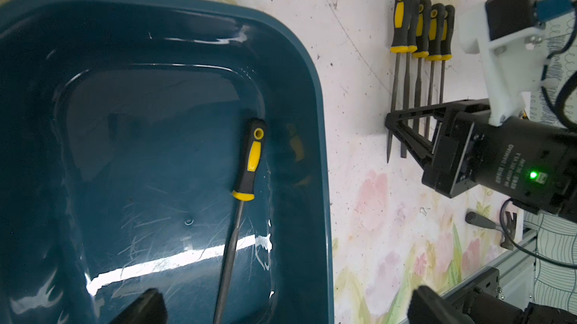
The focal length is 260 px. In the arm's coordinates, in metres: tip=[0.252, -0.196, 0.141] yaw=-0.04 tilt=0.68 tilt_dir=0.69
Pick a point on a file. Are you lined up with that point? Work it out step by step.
File: at (238, 219)
Going straight down, the gripper lands at: (206, 220)
Offset right in the image ≈ 0.024 m
Offset up in the image ≈ -0.001 m
Image right, in the arm's axes = (cos(yaw), sin(yaw)) = (cos(-0.04), sin(-0.04)) = (0.999, -0.040)
Image up, in the arm's axes = (-sin(yaw), cos(yaw)) = (0.040, 0.999)
Move = offset right × image right + offset up × image up = 0.024 × (0.999, -0.040) + (-0.001) × (0.040, 0.999) = (0.024, -0.002) m
New position = tip + move = (0.252, -0.196) + (0.024, -0.002) = (0.276, -0.198) m
Length of the move = √(0.024² + (-0.002)²) = 0.024 m
Lined up (within 0.02 m)? 0.024 ≥ 0.02, so no
